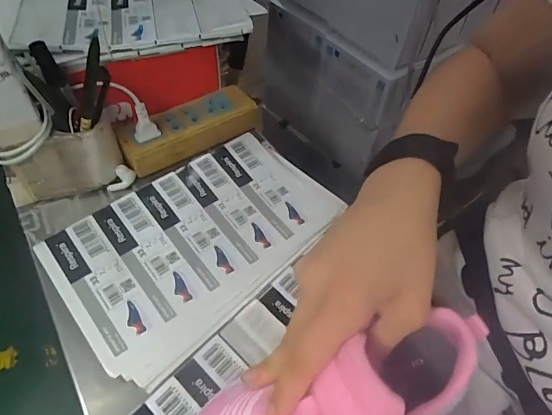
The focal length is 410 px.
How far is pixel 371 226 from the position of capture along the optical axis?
25.3cm

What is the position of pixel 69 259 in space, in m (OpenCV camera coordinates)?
(-0.176, 0.044, 0.349)

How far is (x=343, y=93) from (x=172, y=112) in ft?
1.727

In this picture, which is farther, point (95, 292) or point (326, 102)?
point (326, 102)

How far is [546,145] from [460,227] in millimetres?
166

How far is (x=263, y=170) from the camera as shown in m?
0.436

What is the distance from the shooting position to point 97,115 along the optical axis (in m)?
0.375

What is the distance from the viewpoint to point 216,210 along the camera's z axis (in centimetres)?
39.8

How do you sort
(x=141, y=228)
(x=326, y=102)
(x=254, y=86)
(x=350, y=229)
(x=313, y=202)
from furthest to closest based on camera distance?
(x=254, y=86) → (x=326, y=102) → (x=313, y=202) → (x=141, y=228) → (x=350, y=229)

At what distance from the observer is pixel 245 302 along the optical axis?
348 mm

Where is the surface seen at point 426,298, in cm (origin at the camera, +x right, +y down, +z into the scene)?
(8.7, 5.3, 23.7)

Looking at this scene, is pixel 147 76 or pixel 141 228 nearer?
pixel 141 228

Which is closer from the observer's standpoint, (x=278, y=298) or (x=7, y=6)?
(x=278, y=298)

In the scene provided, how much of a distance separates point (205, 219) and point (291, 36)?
67.6cm

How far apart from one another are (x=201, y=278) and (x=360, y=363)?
0.178 m

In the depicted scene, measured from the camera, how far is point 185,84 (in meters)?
0.464

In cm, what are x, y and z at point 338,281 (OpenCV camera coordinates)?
(3.4, 4.1, 22.5)

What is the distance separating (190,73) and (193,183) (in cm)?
13.1

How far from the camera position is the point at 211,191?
408 millimetres

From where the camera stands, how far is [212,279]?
14.09 inches

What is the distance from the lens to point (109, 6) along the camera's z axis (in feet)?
1.475

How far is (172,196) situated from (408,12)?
0.541 m

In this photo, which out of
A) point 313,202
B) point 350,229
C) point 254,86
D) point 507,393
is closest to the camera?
point 350,229
